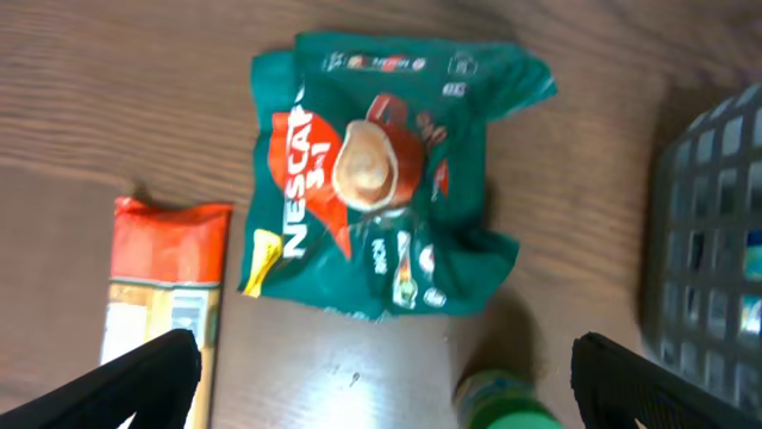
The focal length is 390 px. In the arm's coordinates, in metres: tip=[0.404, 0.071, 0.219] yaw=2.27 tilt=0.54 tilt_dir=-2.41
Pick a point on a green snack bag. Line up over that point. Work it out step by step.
Green snack bag: pixel (372, 248)
Spot straight below the gripper: (385, 288)
Offset right in the picture ≈ -0.009 m
Offset up in the picture ≈ 0.026 m
Picture right, in the arm's axes = (cos(yaw), sin(yaw)) = (cos(2.27), sin(2.27)) = (-0.644, 0.765)
Picture up, in the arm's axes = (-sin(yaw), cos(yaw)) = (-0.765, -0.644)
Move = offset right × picture right + offset up × picture up = -0.009 × (-0.644, 0.765) + 0.026 × (-0.765, -0.644) = (-0.014, -0.024) m
Goal = tip + move = (0.404, 0.071) + (-0.014, -0.024) = (0.390, 0.047) m
Length of the move = √((-0.014)² + (-0.024)²) = 0.028 m
Lined up before the move (within 0.02 m)? 0.028 ≥ 0.02, so no
